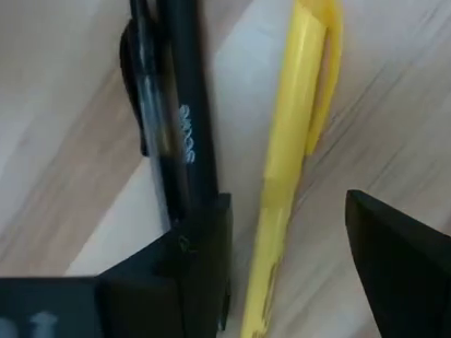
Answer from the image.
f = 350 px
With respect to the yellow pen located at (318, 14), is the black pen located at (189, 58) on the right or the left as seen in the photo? left
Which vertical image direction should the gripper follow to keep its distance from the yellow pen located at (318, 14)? down
